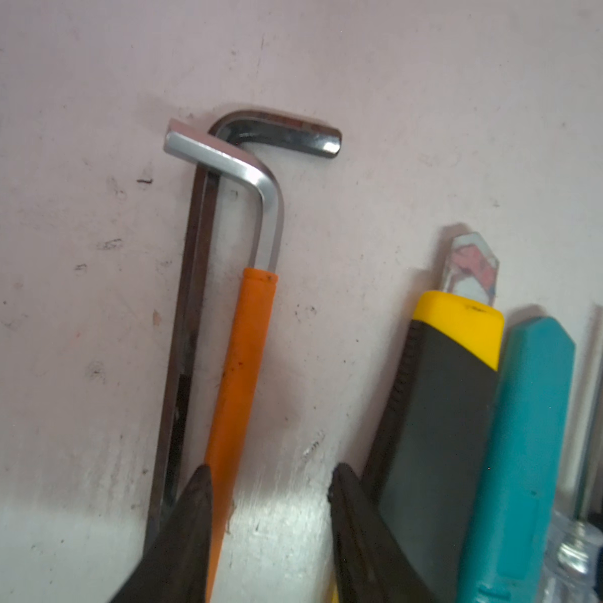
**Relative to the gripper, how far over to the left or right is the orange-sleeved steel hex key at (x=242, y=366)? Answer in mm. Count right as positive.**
-7

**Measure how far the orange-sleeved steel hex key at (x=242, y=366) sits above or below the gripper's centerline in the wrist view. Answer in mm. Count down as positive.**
-22

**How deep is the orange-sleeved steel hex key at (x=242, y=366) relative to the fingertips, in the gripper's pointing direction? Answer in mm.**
24

